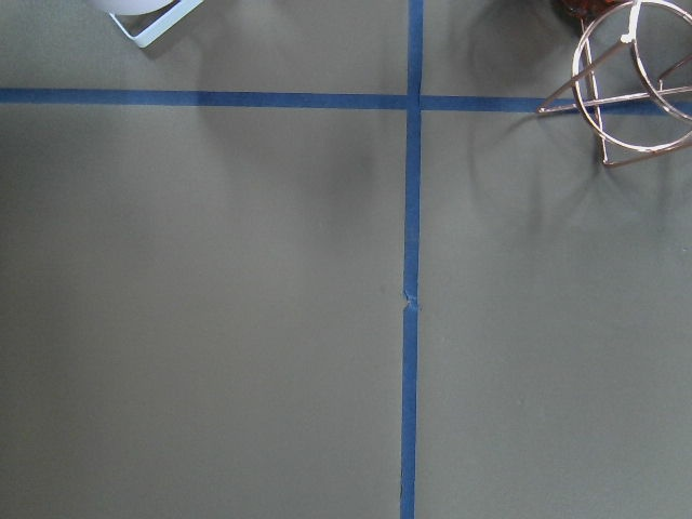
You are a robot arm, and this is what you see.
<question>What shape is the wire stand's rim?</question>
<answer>It is a round ring.</answer>
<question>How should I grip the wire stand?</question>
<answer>Grip it gently by one of its thin metal bars or its rim, taking care not to bend the wire.</answer>
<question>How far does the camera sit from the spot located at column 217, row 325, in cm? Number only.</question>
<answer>34.4</answer>
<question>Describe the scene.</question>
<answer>A plain grey-brown surface is divided by blue lines that cross near the top. A copper-coloured wire stand sits at the upper right with a dark reddish object partly visible behind it. A white object is partly in view at the upper left, and most of the surface is empty.</answer>
